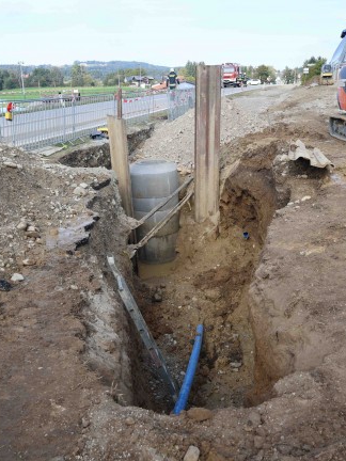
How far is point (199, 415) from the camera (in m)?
3.395
